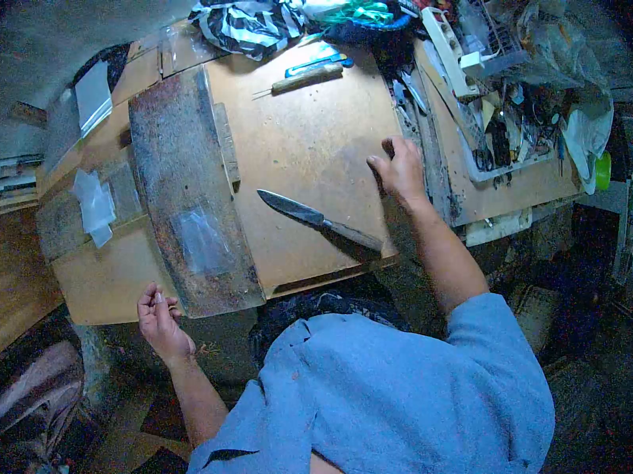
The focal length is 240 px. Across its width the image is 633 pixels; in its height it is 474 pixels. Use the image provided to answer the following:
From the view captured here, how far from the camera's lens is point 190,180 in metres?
0.378

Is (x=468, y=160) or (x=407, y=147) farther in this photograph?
(x=468, y=160)

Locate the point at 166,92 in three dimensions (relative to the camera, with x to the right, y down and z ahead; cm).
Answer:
(-27.3, -26.9, 32.8)

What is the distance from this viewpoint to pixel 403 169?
0.383m

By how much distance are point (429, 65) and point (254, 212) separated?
49.9cm

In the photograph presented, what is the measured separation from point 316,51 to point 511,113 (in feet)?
1.719

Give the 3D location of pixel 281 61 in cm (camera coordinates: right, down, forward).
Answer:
(-6.6, -36.0, 39.8)

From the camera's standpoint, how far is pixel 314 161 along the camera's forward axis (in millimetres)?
445

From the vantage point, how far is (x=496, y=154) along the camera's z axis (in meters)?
0.444

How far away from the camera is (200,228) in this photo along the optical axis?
39.9cm

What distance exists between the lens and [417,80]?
1.404ft

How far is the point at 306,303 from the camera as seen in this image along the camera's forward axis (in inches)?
18.34

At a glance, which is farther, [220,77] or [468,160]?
[468,160]

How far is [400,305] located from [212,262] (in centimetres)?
35.1

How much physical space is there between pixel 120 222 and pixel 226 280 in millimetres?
275

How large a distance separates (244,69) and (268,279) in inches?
17.31

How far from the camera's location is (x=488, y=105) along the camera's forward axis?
1.371ft

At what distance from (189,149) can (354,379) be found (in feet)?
1.399

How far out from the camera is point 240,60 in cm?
39.1

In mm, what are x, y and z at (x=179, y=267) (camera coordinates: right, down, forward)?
(-260, 59, 410)
